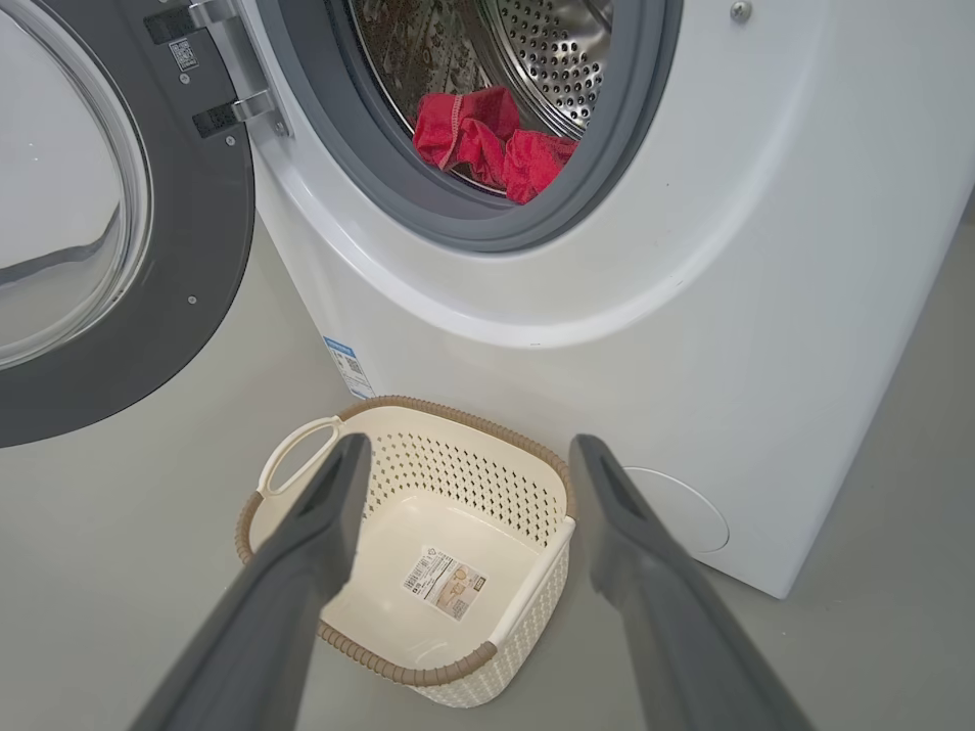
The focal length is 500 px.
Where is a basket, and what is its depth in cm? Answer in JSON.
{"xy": [437, 611], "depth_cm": 47.3}
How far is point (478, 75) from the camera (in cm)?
55.7
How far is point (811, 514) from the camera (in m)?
0.325
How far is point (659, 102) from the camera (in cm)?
25.1
